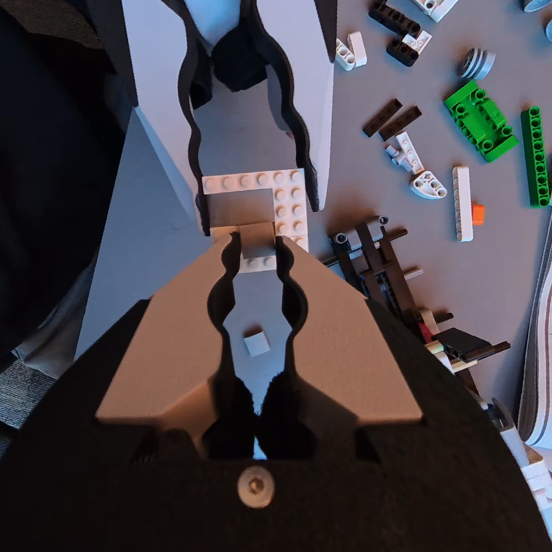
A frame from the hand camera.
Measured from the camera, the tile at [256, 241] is 5.9 in away.
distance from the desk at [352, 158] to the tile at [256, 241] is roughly 5.4 in
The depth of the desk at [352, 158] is 9.5 in.
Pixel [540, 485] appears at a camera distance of 7.7 in.
